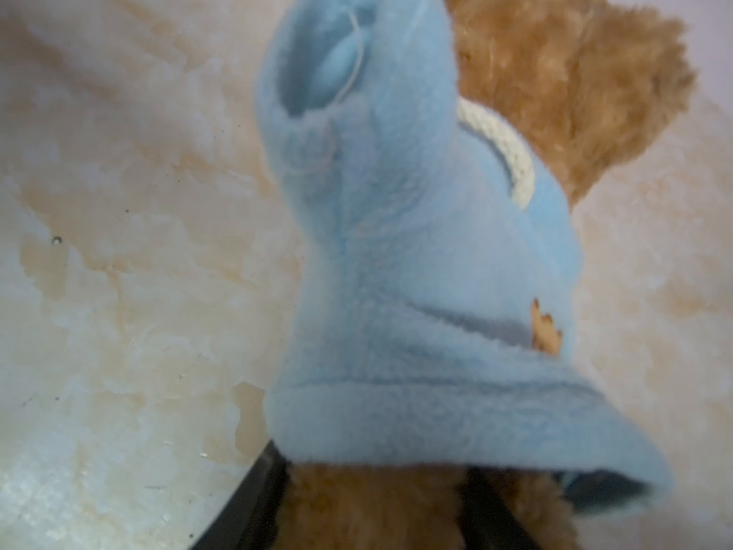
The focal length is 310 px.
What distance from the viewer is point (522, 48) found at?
12.9 centimetres

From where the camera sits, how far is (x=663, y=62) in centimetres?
11.9

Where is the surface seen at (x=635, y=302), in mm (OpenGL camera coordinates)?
(198, -18, -232)

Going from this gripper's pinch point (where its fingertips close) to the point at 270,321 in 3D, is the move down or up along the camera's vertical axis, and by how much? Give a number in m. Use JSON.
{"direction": "up", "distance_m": 0.025}

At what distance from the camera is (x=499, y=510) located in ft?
0.208

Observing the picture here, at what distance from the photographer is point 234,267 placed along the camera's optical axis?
0.491 ft

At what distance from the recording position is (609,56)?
0.121 metres

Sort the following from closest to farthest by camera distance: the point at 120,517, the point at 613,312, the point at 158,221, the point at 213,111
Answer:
the point at 120,517 < the point at 158,221 < the point at 213,111 < the point at 613,312

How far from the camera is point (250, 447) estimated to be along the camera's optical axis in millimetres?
135

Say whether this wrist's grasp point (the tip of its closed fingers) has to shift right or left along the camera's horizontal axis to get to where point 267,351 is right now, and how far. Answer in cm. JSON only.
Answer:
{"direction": "left", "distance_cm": 4.4}

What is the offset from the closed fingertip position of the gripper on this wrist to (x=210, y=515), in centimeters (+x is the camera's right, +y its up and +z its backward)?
(-5.9, -4.3, -2.9)

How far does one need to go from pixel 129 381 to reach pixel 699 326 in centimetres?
37.7

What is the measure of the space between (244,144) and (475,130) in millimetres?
122

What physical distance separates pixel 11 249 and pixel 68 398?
0.063 m

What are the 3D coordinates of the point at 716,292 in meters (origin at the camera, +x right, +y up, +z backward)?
(0.294, -0.013, -0.266)

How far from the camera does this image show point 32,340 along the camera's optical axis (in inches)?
4.73

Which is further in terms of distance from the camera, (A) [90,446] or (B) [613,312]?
(B) [613,312]

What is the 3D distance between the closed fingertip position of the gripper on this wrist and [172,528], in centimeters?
8.8

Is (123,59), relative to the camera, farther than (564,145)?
Yes

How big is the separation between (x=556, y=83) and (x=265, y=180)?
0.464 feet

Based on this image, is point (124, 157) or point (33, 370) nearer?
point (33, 370)

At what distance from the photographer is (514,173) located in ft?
0.363

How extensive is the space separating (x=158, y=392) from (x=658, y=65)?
235 millimetres

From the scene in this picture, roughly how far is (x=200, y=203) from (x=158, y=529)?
0.128m

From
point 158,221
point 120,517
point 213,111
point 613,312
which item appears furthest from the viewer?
point 613,312

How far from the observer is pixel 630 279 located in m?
0.236

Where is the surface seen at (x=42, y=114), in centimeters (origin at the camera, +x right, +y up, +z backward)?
(-15.2, 7.0, -13.9)
